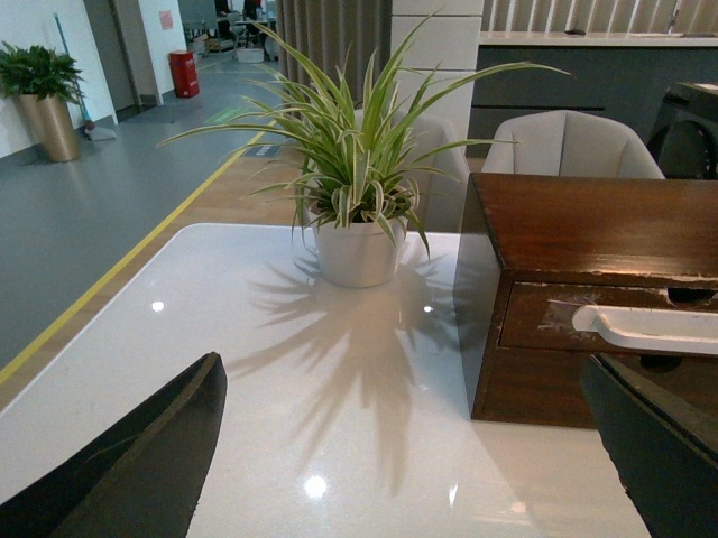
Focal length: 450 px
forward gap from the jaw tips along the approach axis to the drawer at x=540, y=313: 25.9cm
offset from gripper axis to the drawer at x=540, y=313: right 15.8cm, down 16.5cm
